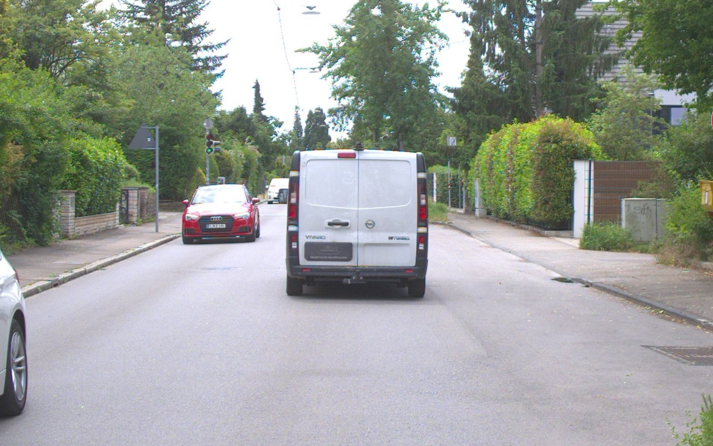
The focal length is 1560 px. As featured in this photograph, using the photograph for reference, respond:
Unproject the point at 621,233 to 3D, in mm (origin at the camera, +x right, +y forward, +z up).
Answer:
(5902, 34762, -224)

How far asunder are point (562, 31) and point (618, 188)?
21133 mm

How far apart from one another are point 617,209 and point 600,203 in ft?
1.63

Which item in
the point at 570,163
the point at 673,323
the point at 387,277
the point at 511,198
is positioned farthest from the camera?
the point at 511,198

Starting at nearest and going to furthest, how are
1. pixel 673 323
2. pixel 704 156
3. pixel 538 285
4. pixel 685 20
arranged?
1. pixel 673 323
2. pixel 685 20
3. pixel 538 285
4. pixel 704 156

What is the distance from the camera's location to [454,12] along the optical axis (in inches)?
2642

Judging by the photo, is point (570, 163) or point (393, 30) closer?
point (570, 163)

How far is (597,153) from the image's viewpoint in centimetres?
4209

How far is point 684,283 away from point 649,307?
3.61 metres

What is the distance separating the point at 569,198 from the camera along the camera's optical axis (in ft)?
138

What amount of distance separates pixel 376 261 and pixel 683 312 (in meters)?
3.80

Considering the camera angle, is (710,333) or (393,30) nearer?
(710,333)

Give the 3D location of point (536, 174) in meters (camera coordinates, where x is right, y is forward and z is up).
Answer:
(5.24, 45.56, 1.42)

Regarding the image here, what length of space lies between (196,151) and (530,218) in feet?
77.0

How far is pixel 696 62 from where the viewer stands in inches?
894

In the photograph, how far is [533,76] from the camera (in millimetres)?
61546

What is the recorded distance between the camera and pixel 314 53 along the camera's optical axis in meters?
66.3

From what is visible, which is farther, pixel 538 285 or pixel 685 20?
pixel 538 285

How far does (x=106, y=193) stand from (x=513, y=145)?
1764 centimetres

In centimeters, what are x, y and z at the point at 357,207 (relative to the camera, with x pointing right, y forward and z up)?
(2, 1952, 20)

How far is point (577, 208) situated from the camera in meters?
41.9

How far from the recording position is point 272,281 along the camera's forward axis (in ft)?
80.7

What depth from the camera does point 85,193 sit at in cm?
3722
